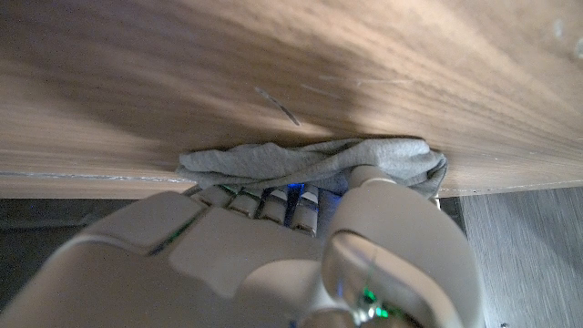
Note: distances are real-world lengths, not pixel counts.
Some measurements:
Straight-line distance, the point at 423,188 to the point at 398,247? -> 90 millimetres
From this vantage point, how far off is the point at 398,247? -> 52 millimetres
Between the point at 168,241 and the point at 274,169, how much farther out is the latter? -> 39 millimetres
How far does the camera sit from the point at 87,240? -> 55 millimetres
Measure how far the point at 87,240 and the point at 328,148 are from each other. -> 92 millimetres
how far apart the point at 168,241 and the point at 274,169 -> 54 millimetres
